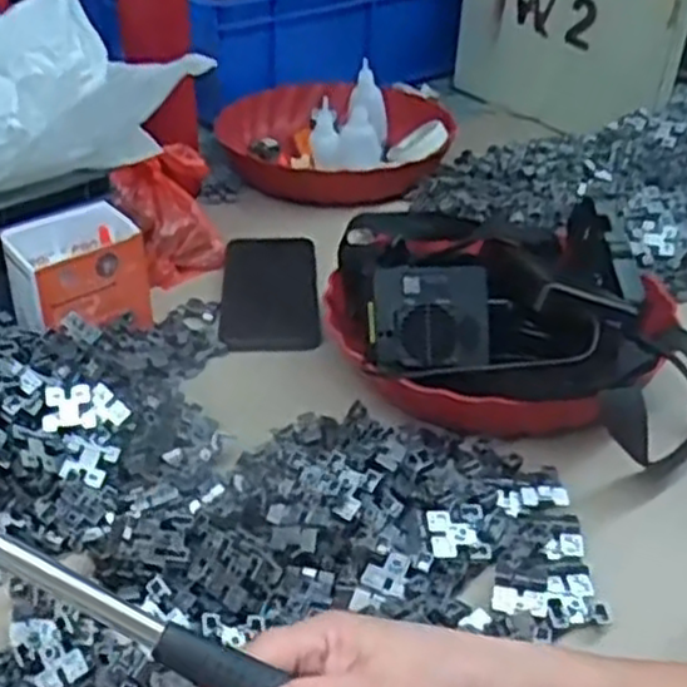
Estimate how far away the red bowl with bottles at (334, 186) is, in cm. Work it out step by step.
Edges: (213, 129), (457, 129)
Real size ≈ 25.5 cm
Size in pixels = 457 - 213 = 244 px
Focal length ≈ 890 px
Distance from the camera = focal length * real size / size in pixels = 890 * 25.5 / 244 = 93.0 cm
